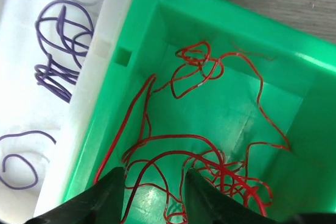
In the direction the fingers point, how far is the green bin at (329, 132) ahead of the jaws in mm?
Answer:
That'd be 9 mm.
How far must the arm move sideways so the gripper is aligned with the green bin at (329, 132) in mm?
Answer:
About 93 mm to the right, I think.
